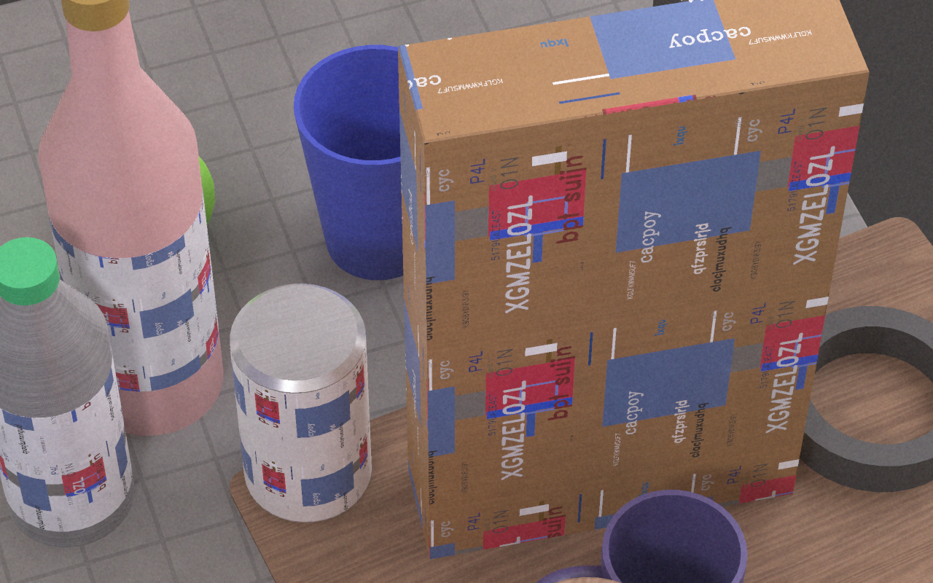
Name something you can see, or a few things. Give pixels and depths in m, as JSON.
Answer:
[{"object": "cup", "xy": [358, 127], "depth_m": 1.458}, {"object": "can", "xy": [302, 401], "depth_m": 1.278}]

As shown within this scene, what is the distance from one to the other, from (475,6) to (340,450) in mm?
376

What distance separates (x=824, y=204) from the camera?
3.902ft

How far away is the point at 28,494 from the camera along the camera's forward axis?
1.326 m

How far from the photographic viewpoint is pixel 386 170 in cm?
137.6

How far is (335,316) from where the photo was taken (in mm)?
1295

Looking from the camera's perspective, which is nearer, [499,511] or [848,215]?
[499,511]

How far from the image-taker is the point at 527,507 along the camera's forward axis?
1.333m

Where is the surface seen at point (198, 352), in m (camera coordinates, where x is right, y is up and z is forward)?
(-0.138, -0.031, 1.370)

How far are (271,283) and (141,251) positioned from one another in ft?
0.622

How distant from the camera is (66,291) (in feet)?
4.111

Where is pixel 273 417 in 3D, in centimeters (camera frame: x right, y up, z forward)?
(-9.3, -6.1, 129.1)

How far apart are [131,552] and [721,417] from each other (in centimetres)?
30.9

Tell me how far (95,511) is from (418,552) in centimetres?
16.4

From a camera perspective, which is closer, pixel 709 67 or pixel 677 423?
pixel 709 67

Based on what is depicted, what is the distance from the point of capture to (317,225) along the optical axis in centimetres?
149.1

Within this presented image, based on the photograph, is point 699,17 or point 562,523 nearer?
point 699,17

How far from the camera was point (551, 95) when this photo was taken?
3.654 ft
